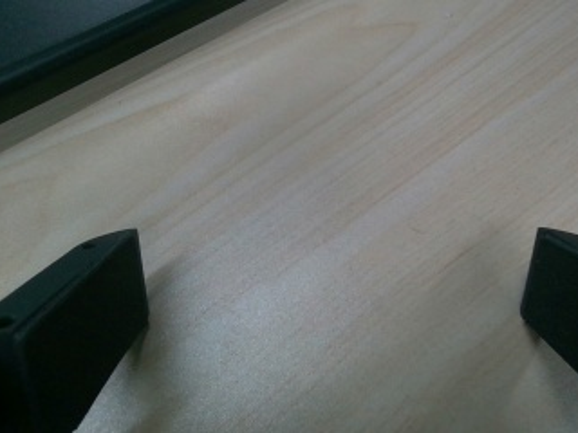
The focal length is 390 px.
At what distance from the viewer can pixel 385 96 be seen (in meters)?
0.160

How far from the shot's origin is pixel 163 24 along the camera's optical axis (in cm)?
17.3

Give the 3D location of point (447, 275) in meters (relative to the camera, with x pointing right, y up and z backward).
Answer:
(0.050, -0.019, -0.124)

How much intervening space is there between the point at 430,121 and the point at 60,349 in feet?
0.466

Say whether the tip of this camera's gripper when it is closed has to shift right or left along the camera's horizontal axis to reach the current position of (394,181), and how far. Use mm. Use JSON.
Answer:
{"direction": "right", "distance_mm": 27}

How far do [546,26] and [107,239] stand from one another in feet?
0.683

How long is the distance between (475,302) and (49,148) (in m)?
0.161

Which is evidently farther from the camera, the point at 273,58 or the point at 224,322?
the point at 273,58

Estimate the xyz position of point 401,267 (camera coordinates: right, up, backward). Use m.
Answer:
(0.036, -0.016, -0.125)

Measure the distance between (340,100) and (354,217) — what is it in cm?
5.4

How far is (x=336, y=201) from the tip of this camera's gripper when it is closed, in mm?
28

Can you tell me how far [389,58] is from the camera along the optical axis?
0.171 metres

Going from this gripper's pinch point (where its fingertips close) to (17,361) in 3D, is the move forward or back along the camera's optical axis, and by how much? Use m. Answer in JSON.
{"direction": "back", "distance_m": 0.054}

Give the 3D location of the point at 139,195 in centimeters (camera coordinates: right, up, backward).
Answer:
(-5.3, 0.7, -14.0)

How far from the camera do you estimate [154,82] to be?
166 mm

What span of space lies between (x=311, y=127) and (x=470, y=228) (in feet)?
0.226

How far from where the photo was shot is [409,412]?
0.105m

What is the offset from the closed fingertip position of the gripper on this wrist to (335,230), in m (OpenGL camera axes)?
(0.004, 0.003, -0.019)

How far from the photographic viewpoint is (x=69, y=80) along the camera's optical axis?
164 millimetres

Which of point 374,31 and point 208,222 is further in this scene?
point 374,31

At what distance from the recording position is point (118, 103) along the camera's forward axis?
16.0 cm

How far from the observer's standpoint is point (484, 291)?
4.76 inches

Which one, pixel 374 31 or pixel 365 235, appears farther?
pixel 374 31

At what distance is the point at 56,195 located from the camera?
0.461ft
